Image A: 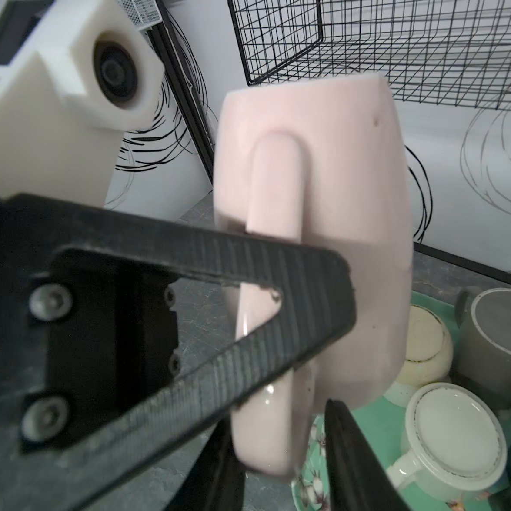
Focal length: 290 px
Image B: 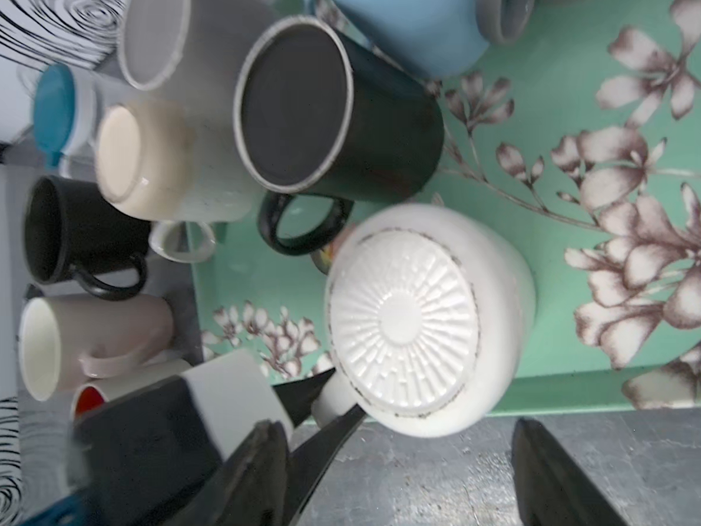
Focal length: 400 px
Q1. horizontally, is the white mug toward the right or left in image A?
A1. right

